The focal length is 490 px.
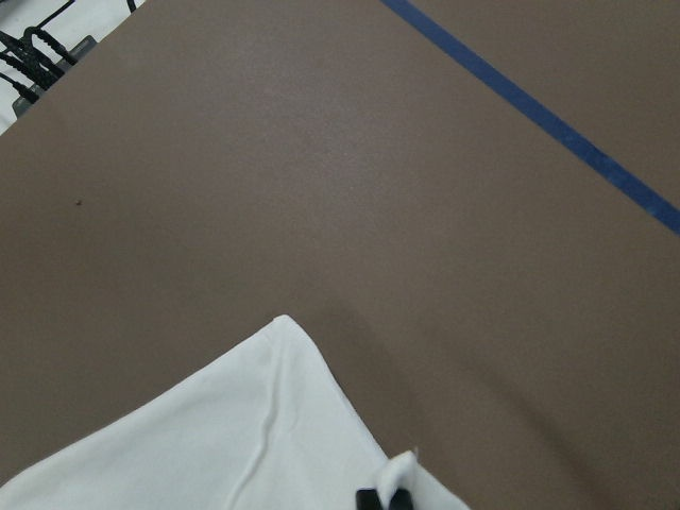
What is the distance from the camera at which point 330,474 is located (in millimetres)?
225

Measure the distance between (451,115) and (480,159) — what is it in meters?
0.03

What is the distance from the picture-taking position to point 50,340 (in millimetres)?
274

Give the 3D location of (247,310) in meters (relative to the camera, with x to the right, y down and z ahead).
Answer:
(-0.050, 0.030, 0.258)

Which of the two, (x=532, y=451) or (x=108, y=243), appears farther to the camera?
(x=108, y=243)

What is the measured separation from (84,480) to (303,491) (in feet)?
0.38

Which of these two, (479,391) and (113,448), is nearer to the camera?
(479,391)

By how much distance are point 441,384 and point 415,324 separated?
30 mm

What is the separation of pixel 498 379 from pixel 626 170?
4.77 inches

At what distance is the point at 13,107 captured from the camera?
0.42 metres

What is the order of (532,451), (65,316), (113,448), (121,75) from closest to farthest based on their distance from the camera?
(532,451)
(113,448)
(65,316)
(121,75)

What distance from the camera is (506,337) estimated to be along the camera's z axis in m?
0.23

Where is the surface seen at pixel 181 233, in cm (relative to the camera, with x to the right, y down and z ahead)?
(-9.0, -1.1, 27.6)

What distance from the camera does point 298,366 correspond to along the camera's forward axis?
0.788 ft

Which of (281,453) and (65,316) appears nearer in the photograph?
(281,453)

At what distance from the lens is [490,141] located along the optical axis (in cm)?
25.8

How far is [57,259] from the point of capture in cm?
28.6

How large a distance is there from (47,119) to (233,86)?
12.5 cm

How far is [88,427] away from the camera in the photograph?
0.26 meters

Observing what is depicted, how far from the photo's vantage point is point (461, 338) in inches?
9.32

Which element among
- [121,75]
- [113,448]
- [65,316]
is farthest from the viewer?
[121,75]

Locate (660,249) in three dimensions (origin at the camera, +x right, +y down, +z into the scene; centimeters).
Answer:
(15.0, -0.2, 23.1)

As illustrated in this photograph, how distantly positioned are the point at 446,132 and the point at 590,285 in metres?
0.10
